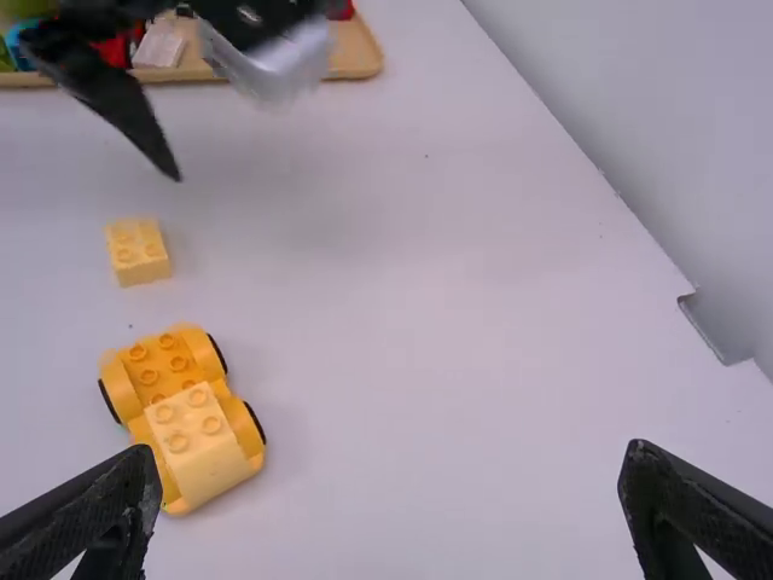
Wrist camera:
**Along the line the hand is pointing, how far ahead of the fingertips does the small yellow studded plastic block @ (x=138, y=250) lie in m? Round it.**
0.21

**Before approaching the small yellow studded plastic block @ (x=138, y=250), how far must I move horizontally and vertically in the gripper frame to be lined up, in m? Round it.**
0.16 left, 0.03 down

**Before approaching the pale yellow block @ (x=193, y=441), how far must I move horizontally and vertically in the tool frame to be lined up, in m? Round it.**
0.09 left, 0.09 down

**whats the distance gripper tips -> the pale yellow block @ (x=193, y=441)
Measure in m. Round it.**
0.16

